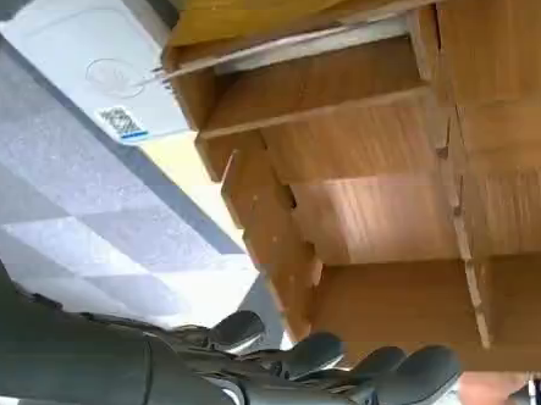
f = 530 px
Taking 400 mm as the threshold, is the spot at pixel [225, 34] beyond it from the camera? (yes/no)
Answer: no
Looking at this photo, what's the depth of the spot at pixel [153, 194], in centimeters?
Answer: The camera is 213 cm from the spot at pixel [153, 194].
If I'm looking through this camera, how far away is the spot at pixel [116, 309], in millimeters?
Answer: 3437 mm.
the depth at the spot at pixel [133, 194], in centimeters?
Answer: Estimated at 217 cm.
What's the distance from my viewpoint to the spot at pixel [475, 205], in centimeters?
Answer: Around 23 cm.
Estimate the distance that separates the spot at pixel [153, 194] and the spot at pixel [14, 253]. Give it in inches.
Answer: Best guess: 52 in.
